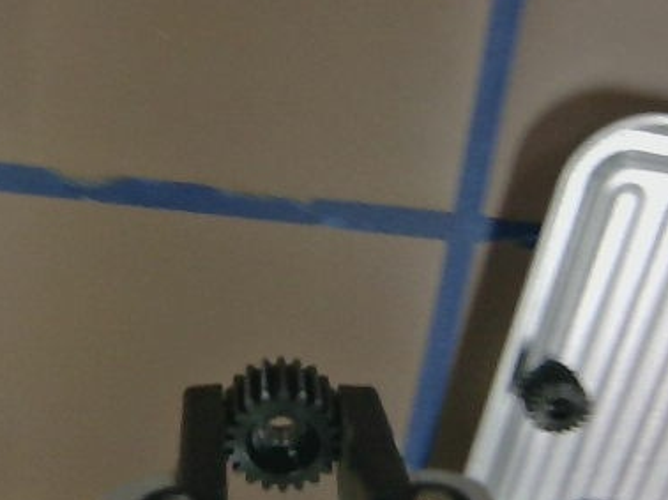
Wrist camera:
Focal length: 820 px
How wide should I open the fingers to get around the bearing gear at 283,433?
0.018 m
